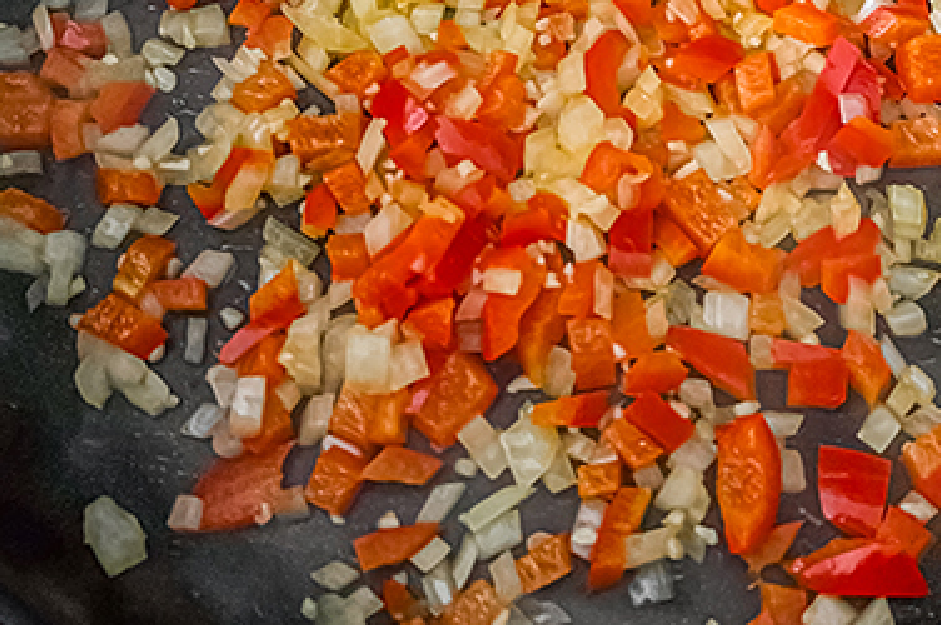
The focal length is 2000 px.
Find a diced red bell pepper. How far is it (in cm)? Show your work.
Pixel: (747, 481)
Opposite edges: (747, 553), (752, 413)
Span in pixels = √((752 − 747)² + (553 − 413)²) = 140 px
Physical span ≈ 2.6 cm
Depth = focal length × physical span / span in pixels = 2000 × 2.6 / 140 = 37.1 cm
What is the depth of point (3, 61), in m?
0.415
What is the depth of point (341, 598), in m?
0.364
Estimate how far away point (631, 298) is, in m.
0.388
